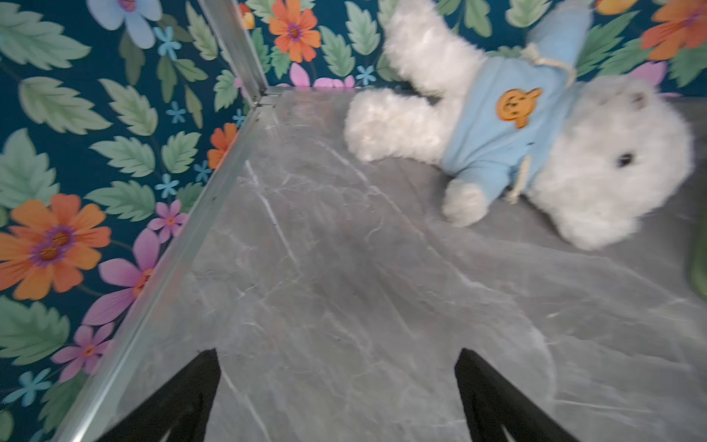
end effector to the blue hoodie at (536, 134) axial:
0.17 metres
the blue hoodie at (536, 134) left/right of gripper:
right
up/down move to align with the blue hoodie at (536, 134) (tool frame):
0.05 metres up
